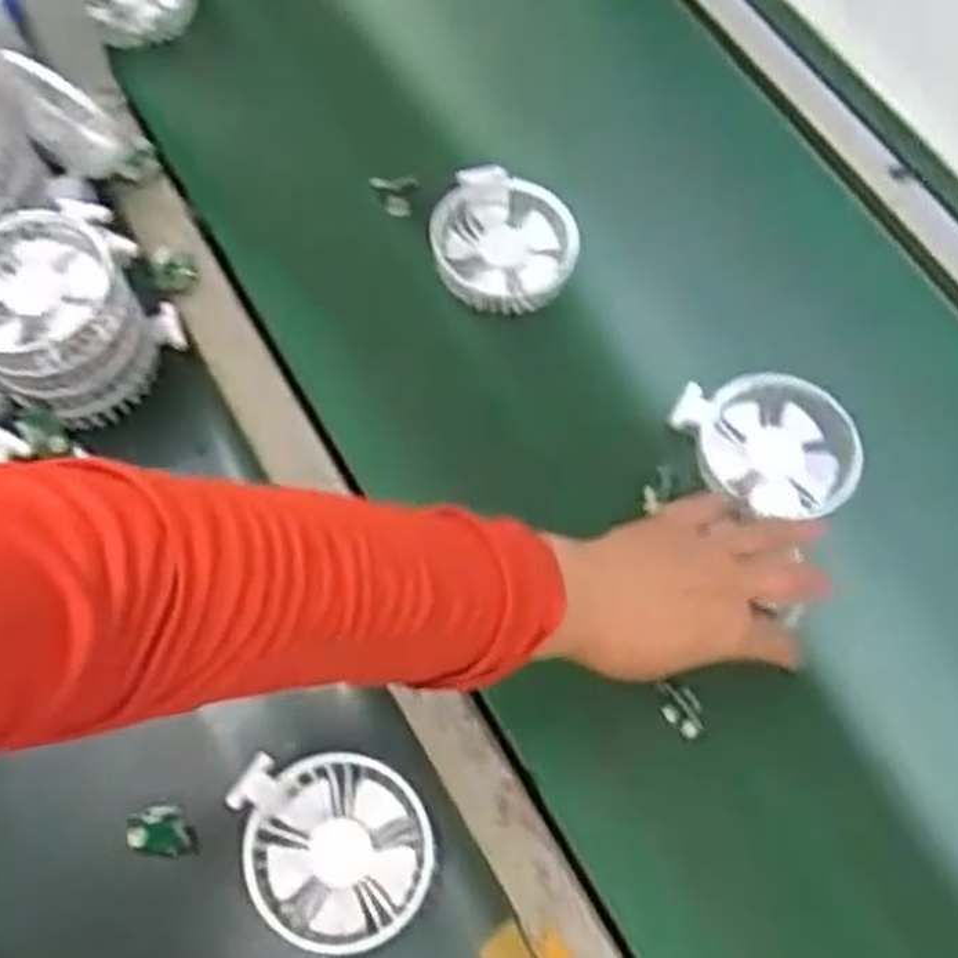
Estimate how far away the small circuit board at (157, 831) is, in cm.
54.1
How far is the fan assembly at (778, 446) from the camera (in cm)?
62.0
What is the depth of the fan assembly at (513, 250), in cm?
67.8
